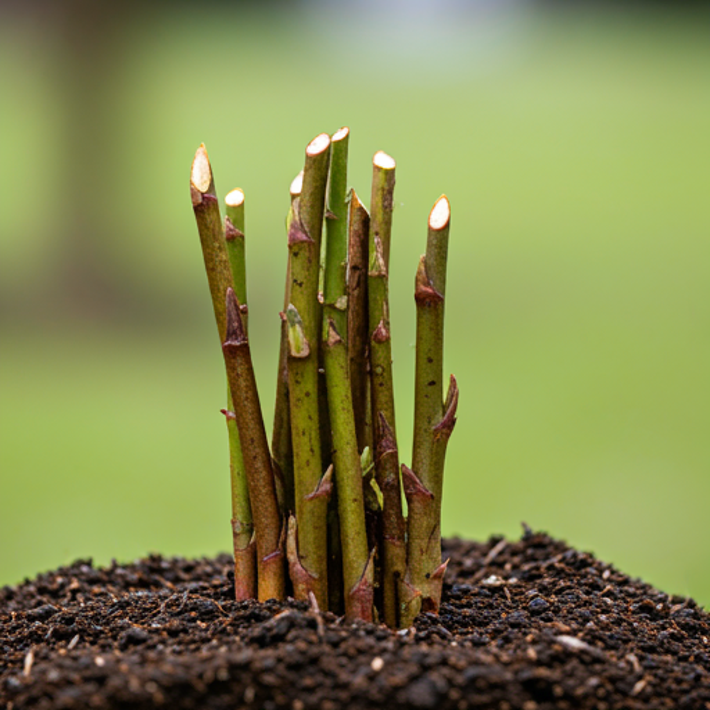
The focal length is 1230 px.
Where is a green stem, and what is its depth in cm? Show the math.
Location: (384, 384)
Opposite edges: (380, 151), (393, 626)
Size in pixels = √((393 − 380)² + (626 − 151)²) = 475 px
Real size ≈ 14.6 cm
Distance = focal length × real size / size in pixels = 1230 × 14.6 / 475 = 37.8 cm
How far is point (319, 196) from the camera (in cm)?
36.3
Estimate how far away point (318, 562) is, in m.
0.373
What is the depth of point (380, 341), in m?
0.375
